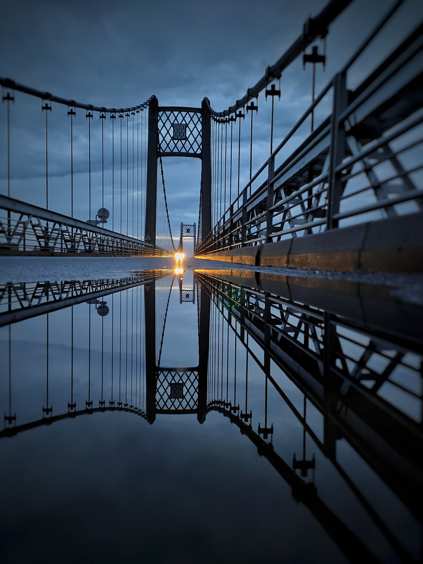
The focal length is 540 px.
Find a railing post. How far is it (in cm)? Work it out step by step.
Location: (336, 147)
Edge pixels: (332, 228), (341, 73)
Apparent size = √((341 - 332)² + (228 - 73)²) = 155 px
Physical size ≈ 108.0 cm
Distance from the camera = focal length × physical size / apparent size = 540 × 108.0 / 155 = 376.3 cm
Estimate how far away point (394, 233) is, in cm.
287.1
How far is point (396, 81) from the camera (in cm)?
288.2
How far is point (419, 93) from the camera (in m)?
2.878
